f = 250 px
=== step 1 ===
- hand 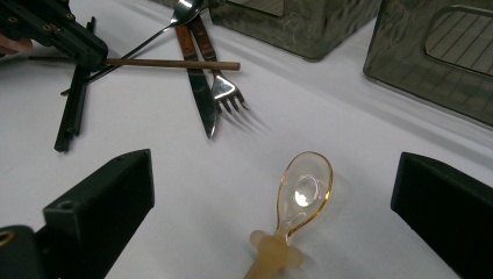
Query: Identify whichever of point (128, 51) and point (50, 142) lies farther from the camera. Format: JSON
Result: {"value": "point (128, 51)"}
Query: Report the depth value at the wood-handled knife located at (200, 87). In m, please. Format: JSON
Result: {"value_m": 0.211}
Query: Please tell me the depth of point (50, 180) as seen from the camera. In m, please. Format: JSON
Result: {"value_m": 0.176}
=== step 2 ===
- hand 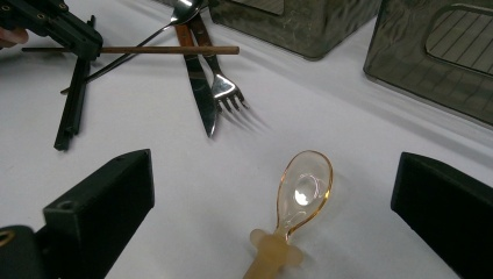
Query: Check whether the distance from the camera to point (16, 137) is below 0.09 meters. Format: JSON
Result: {"value": false}
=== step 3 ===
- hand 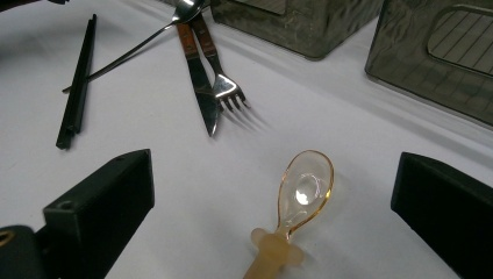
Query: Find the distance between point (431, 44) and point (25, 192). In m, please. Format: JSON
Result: {"value_m": 0.283}
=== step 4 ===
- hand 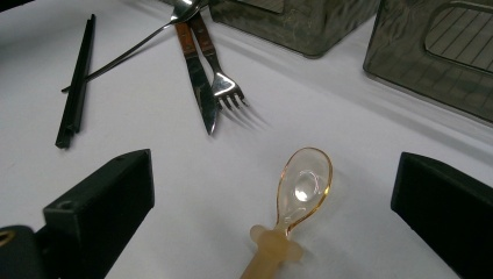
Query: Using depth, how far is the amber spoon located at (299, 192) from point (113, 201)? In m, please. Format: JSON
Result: {"value_m": 0.102}
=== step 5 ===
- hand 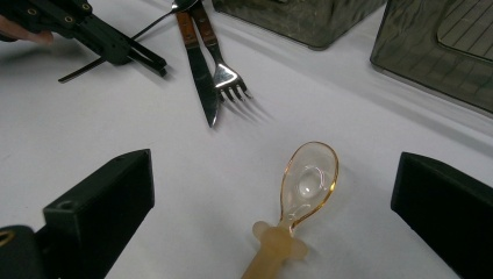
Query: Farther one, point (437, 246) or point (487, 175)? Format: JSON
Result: {"value": "point (487, 175)"}
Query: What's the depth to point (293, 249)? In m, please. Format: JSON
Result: {"value_m": 0.113}
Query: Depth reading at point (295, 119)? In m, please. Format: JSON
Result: {"value_m": 0.171}
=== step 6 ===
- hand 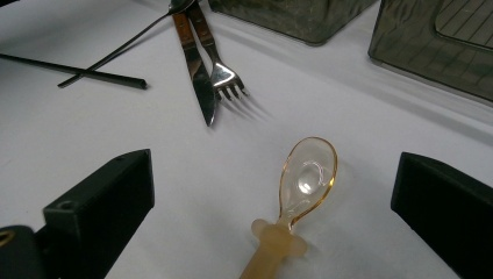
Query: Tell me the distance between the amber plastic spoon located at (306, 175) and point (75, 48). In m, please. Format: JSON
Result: {"value_m": 0.294}
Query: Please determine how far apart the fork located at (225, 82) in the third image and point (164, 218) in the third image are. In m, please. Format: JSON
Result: {"value_m": 0.119}
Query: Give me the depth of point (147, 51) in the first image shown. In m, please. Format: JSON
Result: {"value_m": 0.273}
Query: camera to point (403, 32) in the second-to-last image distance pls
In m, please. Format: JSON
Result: {"value_m": 0.161}
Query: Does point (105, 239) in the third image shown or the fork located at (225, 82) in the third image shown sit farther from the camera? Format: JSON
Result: {"value": "fork located at (225, 82) in the third image shown"}
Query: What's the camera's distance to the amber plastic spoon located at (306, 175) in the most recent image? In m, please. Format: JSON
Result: {"value_m": 0.141}
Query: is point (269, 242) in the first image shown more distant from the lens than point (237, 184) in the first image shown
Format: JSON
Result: {"value": false}
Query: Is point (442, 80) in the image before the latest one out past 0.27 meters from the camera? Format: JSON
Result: {"value": false}
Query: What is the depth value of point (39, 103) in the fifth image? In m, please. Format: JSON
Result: {"value_m": 0.221}
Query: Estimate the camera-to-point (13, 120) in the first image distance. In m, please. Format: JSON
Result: {"value_m": 0.228}
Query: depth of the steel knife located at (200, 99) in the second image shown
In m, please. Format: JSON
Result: {"value_m": 0.201}
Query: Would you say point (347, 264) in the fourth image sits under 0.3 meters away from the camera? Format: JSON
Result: {"value": true}
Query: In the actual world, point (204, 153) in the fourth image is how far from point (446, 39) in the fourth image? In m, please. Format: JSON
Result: {"value_m": 0.220}
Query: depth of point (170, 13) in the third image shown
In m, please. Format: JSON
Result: {"value_m": 0.325}
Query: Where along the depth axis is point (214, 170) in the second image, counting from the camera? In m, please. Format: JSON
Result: {"value_m": 0.162}
